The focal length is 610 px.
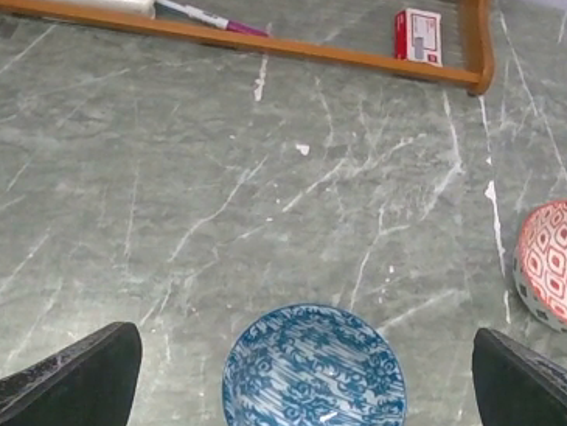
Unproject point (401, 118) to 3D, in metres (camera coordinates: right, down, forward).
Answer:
(0.113, -0.089, 0.587)

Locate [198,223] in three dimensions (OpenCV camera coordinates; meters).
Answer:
(-0.068, 0.009, 0.493)

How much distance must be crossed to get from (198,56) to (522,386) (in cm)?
52.5

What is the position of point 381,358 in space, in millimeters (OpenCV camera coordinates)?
(66, 98, 400)

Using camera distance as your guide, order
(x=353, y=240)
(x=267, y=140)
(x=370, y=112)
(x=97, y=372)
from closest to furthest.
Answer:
(x=97, y=372)
(x=353, y=240)
(x=267, y=140)
(x=370, y=112)

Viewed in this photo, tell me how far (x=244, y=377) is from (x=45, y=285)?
0.537 feet

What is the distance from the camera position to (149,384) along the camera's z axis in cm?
41.8

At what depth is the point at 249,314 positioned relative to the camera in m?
0.46

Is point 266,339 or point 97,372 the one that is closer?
point 97,372

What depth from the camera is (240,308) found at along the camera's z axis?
1.506ft

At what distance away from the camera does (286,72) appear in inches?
23.42

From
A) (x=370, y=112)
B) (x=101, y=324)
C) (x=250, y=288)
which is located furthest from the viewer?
(x=370, y=112)

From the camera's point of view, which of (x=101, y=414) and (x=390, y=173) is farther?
(x=390, y=173)

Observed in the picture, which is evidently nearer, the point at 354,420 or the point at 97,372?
the point at 97,372

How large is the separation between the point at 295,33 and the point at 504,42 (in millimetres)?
235

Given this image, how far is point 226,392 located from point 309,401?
3.06 inches

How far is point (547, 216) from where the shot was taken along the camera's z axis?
0.49 metres

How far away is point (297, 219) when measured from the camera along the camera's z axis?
509mm

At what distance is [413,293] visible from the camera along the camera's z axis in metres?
0.49

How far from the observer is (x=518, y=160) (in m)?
0.58

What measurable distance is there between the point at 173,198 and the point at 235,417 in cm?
20.0

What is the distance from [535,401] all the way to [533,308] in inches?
15.10

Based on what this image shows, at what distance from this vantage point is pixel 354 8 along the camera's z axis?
25.89 inches
